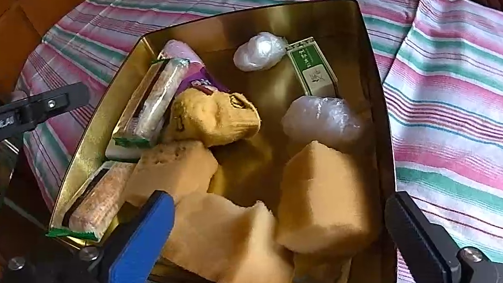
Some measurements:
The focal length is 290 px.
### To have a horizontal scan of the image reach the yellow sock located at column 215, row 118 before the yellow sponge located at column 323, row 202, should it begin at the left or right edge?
left

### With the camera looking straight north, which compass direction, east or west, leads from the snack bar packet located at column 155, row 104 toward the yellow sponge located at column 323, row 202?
east

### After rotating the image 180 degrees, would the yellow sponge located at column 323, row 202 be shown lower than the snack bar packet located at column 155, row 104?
no

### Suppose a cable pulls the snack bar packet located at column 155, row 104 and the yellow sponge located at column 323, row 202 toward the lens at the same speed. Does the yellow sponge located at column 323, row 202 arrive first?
yes

